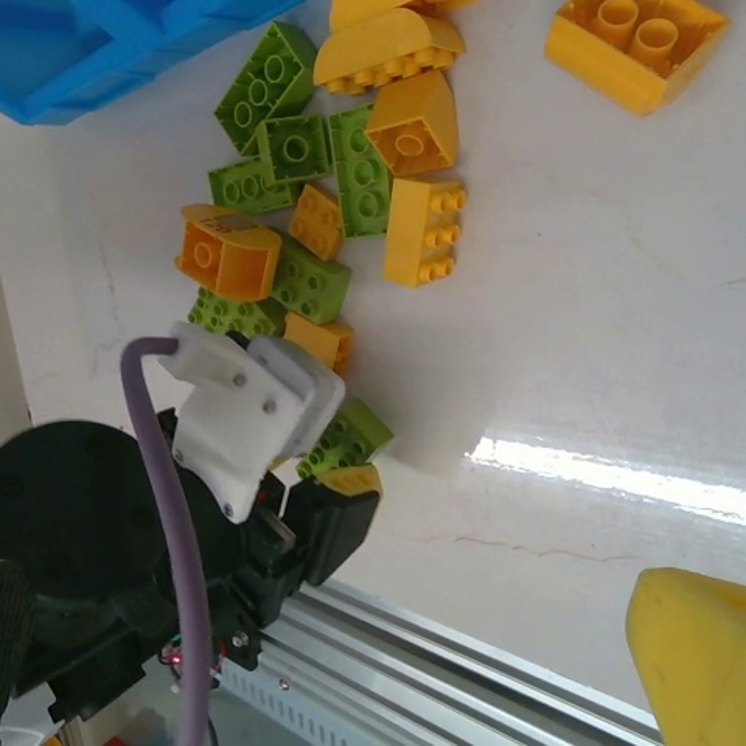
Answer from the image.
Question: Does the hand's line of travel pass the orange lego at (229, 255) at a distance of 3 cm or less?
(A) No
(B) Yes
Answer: (A) No

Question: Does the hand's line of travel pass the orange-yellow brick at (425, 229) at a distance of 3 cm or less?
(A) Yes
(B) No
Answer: (B) No

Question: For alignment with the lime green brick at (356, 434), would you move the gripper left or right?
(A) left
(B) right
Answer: (B) right

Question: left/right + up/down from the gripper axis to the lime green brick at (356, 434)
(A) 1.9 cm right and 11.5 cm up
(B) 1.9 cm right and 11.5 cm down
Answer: (B) 1.9 cm right and 11.5 cm down

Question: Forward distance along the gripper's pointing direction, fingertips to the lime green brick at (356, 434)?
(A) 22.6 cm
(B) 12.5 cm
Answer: (A) 22.6 cm

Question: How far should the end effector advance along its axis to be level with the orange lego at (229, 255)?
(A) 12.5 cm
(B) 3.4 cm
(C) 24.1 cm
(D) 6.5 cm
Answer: (C) 24.1 cm

